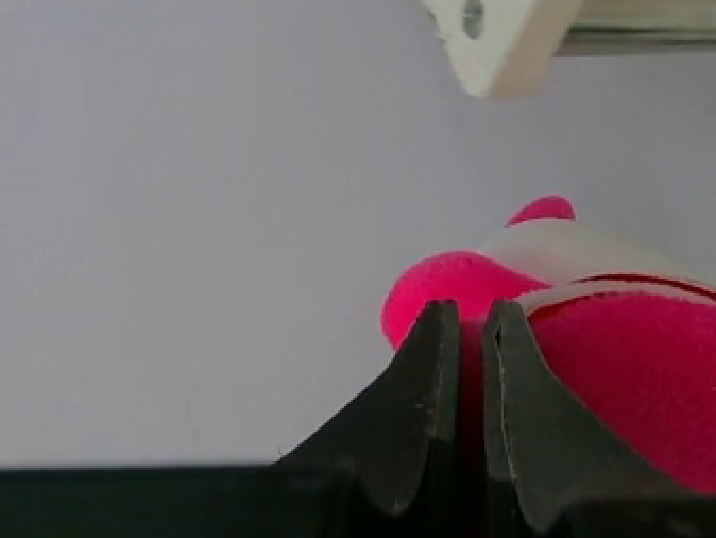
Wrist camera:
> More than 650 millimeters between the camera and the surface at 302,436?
No
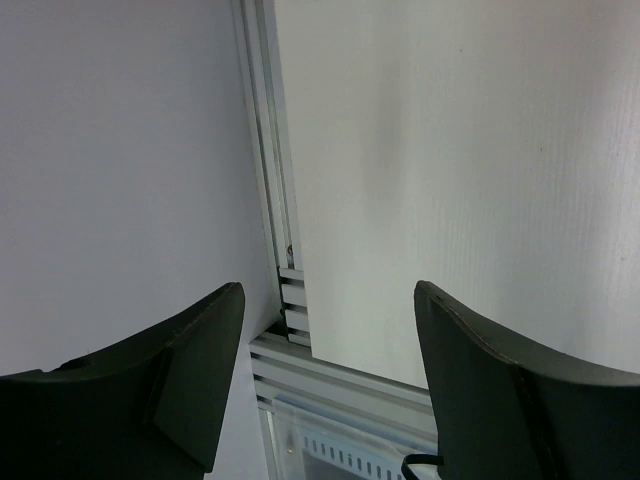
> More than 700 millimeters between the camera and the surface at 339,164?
No
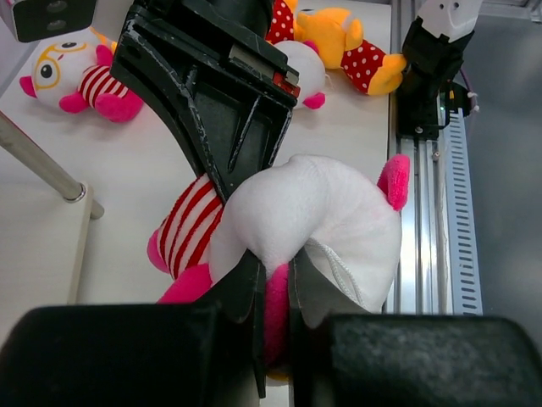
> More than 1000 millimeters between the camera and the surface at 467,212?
No
